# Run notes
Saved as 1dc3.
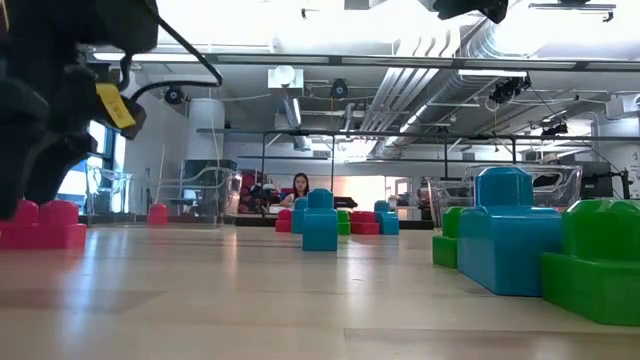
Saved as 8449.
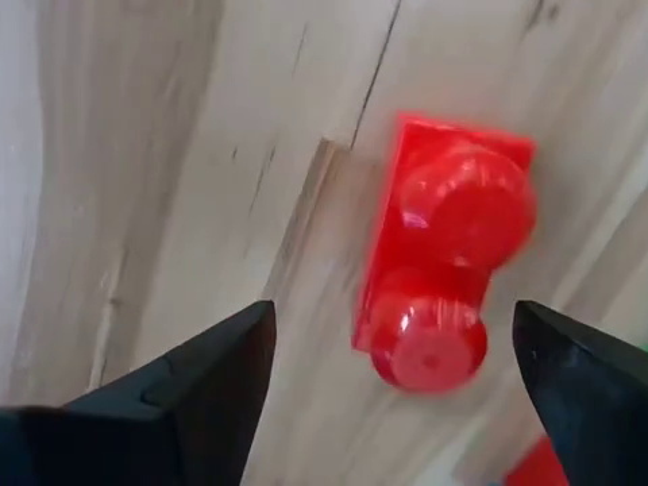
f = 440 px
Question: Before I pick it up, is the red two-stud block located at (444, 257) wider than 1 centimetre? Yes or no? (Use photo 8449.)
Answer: Yes.

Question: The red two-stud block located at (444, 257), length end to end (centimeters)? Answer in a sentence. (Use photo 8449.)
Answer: At its longest, the red two-stud block located at (444, 257) measures roughly 6.3 centimetres.

